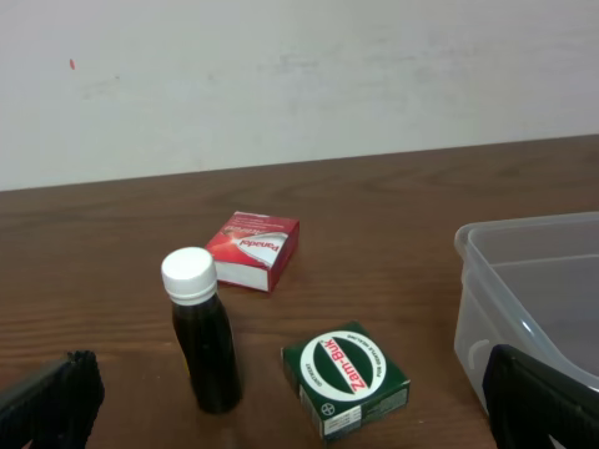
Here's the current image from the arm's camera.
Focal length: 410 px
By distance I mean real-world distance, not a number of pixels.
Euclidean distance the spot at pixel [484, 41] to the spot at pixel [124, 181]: 54.4 centimeters.
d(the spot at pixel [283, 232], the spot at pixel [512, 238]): 19.9 centimeters.
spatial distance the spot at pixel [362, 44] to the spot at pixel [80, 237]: 43.0 centimeters.
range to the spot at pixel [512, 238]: 25.9 centimeters.
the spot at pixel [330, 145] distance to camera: 60.6 centimeters.
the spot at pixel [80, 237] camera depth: 46.6 centimeters.
